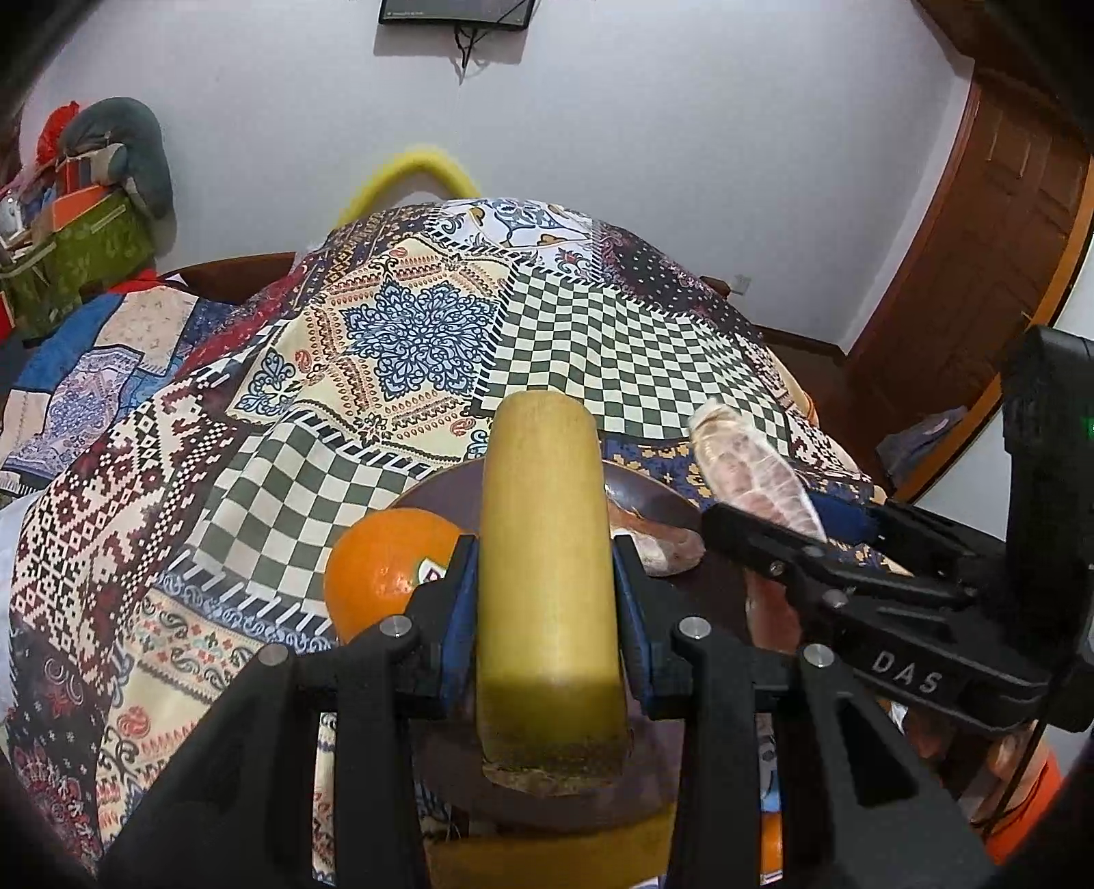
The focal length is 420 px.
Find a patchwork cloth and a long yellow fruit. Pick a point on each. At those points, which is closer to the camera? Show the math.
Patchwork cloth: at (206, 452), depth: about 18.2 cm
Long yellow fruit: at (548, 683), depth: about 7.8 cm
Compare the depths: 7.8 < 18.2
Closer to the camera: long yellow fruit
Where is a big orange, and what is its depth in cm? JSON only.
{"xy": [393, 550], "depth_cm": 12.8}
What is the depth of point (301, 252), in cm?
57.6
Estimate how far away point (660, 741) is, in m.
0.134
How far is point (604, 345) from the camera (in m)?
0.352
